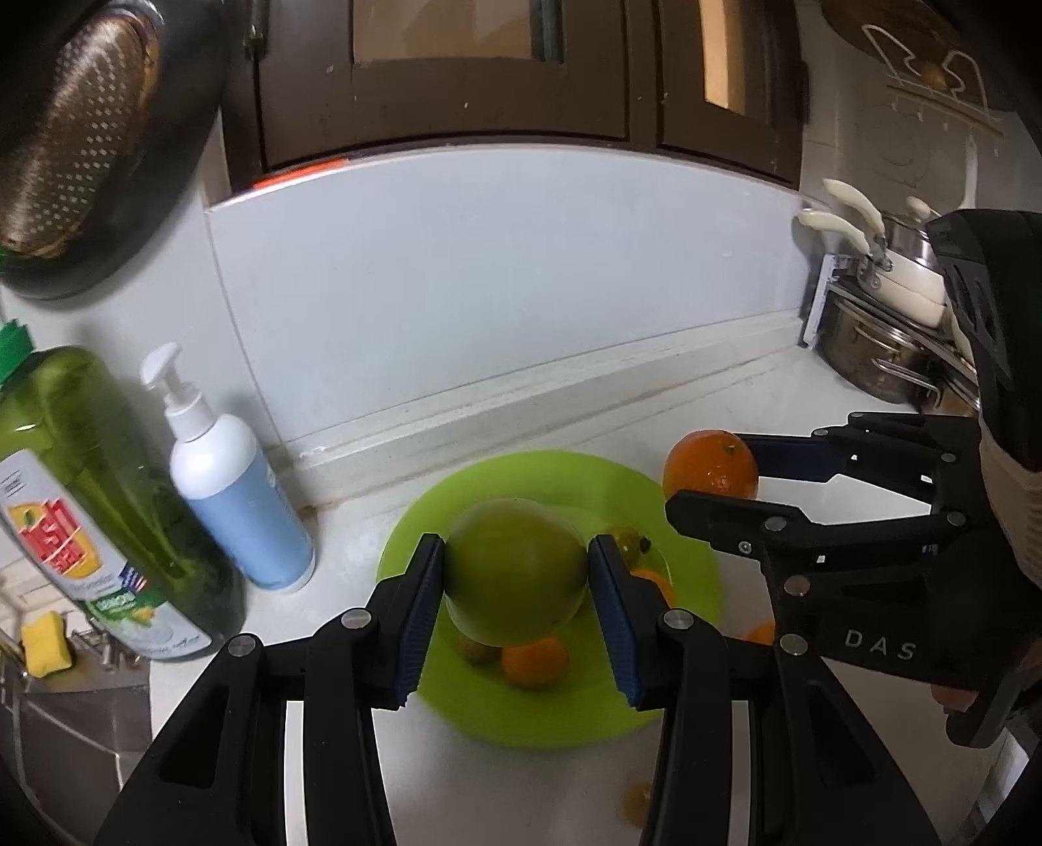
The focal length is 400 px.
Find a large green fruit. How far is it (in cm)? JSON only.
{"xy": [514, 578], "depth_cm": 10.1}
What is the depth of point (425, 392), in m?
0.31
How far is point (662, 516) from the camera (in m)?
0.27
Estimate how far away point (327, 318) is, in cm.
24.1
